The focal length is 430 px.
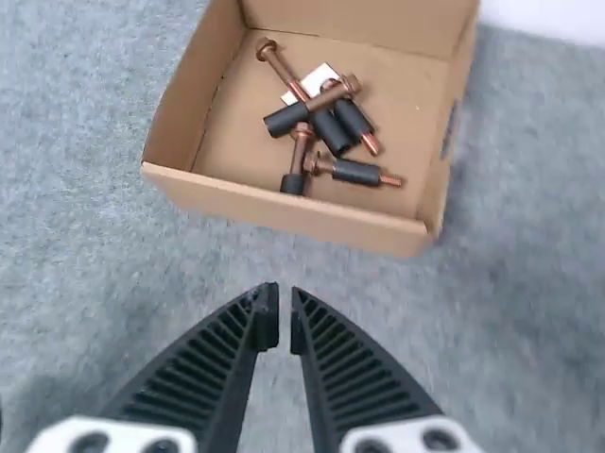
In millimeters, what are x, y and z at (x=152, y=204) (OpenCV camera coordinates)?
(-125, -18, 335)

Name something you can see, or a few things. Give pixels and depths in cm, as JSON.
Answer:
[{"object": "cardboard box", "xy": [285, 212], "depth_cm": 27.5}]

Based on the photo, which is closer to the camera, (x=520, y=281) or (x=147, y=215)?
(x=520, y=281)

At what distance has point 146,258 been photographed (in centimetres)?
32.2

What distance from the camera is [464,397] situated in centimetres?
27.7

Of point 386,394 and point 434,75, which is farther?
point 434,75

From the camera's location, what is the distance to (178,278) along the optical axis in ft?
1.032

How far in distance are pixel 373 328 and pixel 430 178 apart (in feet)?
0.376

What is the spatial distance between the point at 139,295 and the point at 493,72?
0.332 metres

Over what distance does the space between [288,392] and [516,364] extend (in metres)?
0.151

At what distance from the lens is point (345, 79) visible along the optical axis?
0.325 metres

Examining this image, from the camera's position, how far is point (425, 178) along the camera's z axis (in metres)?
0.324

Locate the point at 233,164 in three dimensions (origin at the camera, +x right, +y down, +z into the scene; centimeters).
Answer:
(-6.2, -5.0, 33.9)

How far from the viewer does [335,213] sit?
25.1 centimetres

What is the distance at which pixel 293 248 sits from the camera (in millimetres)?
316

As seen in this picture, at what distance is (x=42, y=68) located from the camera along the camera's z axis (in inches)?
15.19

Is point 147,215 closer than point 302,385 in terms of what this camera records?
No

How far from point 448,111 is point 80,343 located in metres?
0.313
